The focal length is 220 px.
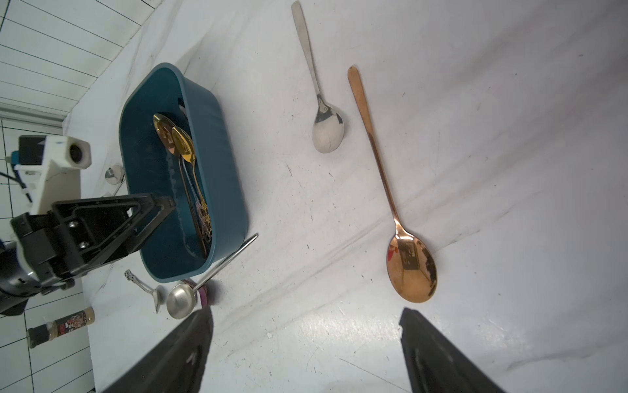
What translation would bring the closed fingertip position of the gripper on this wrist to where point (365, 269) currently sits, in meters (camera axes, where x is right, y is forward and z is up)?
(0.061, 0.128, -0.018)

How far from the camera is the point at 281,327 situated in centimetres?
27.7

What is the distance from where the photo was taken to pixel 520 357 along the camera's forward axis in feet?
0.552

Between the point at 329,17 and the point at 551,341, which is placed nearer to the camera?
the point at 551,341

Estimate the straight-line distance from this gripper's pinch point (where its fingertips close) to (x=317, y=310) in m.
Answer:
0.172

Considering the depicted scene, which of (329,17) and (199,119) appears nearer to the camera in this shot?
(329,17)

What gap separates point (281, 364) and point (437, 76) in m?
0.339

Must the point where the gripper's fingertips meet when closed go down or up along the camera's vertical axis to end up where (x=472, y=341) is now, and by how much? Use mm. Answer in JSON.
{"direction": "down", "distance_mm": 61}

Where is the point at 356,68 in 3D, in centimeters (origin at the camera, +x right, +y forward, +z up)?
(5.1, 21.8, 11.8)

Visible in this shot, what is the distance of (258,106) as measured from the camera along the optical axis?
28.1cm

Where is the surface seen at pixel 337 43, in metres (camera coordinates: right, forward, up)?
(0.034, 0.227, 0.148)

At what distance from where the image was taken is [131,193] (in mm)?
316

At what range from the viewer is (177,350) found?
69mm

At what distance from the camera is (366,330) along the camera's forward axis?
8.86 inches

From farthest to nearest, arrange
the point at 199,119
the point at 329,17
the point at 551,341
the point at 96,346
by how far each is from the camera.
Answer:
the point at 96,346 > the point at 199,119 > the point at 329,17 > the point at 551,341

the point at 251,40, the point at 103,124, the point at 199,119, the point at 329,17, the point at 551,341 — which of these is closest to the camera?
the point at 551,341

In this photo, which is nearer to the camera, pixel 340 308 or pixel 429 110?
pixel 429 110

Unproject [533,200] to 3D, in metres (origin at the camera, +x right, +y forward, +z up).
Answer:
(0.168, 0.161, -0.003)

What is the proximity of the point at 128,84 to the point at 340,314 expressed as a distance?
21.61 inches

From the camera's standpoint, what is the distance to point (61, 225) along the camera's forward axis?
0.181 metres

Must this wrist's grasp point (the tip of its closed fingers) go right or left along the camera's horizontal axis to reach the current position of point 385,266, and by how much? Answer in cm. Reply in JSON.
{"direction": "right", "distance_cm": 7.8}

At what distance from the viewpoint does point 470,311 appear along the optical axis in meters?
0.182

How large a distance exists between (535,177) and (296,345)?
275mm

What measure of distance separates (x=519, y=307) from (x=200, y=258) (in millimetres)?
365

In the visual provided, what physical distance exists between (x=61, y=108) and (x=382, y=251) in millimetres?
871

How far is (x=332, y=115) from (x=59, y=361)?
89.6 cm

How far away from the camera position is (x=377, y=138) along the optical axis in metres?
0.212
